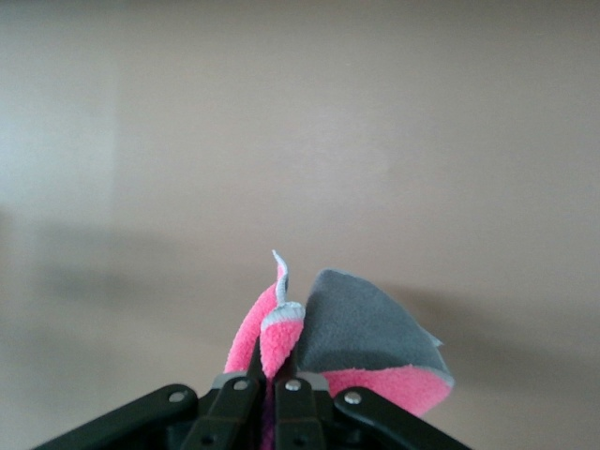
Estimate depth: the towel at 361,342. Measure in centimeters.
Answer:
16.3 cm or so.
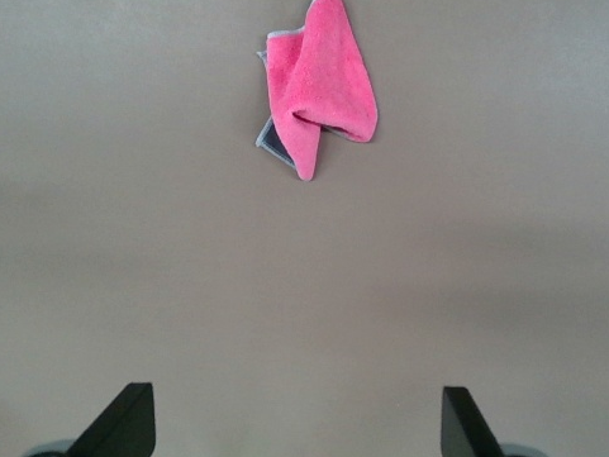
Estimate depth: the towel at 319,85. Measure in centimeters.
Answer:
50.3 cm or so.
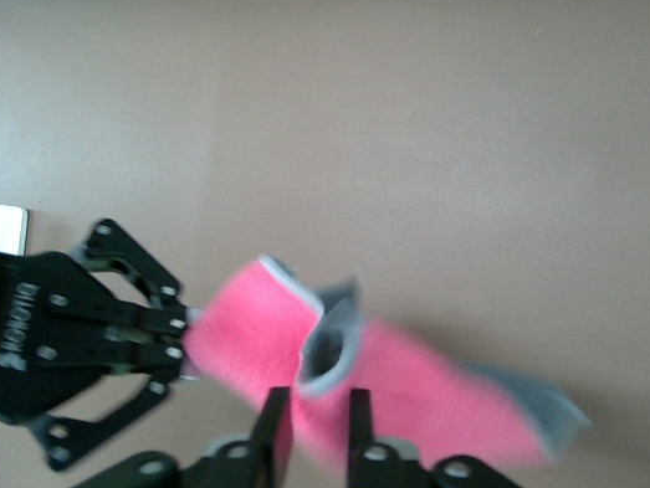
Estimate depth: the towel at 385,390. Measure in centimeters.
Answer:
20.2 cm or so.
